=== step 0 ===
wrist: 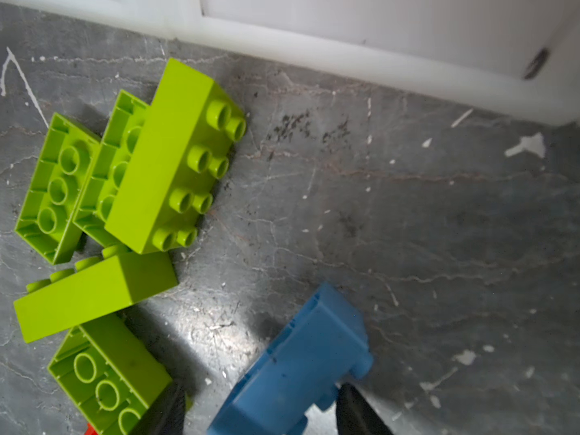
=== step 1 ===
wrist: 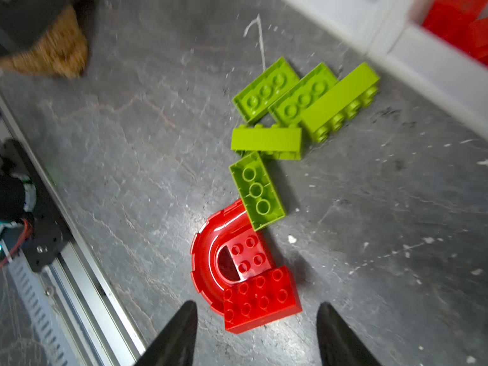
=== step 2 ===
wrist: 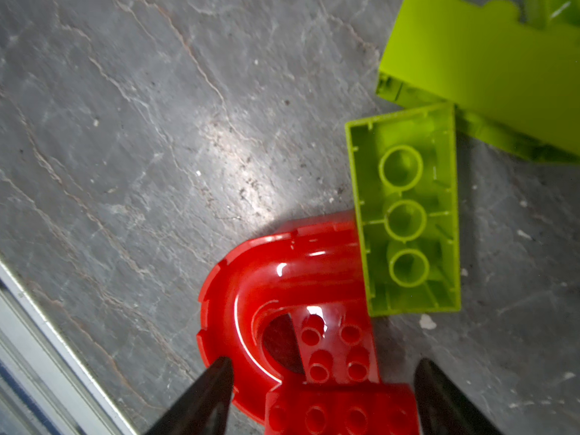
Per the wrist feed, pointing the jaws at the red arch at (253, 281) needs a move up.
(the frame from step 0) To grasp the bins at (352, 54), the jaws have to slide right.
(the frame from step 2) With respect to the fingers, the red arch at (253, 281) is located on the left.
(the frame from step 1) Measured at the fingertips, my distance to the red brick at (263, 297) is 8.3 centimeters.
